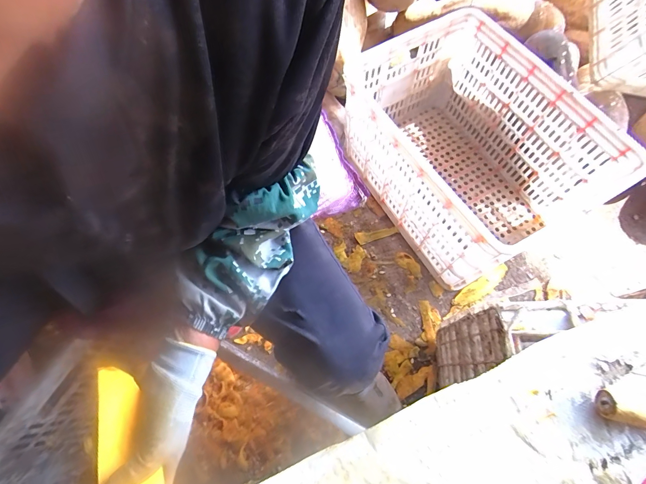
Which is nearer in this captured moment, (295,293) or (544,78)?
(295,293)

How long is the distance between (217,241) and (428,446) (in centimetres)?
32.0

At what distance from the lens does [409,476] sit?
361mm

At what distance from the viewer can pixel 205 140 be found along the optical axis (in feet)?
0.65

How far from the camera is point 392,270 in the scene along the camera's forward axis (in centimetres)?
77.9

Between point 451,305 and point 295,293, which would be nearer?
point 295,293

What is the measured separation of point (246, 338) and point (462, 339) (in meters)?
0.45

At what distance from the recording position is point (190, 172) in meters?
0.22

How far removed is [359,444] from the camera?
1.222 ft

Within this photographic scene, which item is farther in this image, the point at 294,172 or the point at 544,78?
the point at 544,78

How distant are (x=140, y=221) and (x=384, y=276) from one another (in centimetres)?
58.3

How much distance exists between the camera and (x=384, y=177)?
76.7 cm

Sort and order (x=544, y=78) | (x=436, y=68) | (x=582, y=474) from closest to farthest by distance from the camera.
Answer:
(x=582, y=474) < (x=544, y=78) < (x=436, y=68)

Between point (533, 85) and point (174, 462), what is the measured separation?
857 millimetres

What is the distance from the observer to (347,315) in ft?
1.10

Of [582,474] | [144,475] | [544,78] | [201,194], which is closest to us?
[201,194]

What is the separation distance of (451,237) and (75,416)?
738mm

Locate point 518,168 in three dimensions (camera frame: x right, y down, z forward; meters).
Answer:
(0.472, -0.178, 0.806)

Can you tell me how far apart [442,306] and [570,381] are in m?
0.38

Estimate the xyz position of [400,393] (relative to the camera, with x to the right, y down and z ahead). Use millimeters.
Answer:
(163, 318, 701)

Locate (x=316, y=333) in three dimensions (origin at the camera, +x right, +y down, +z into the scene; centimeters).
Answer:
(-0.7, 9.0, 32.7)

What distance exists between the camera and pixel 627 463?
0.36m

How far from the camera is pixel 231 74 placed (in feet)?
0.55
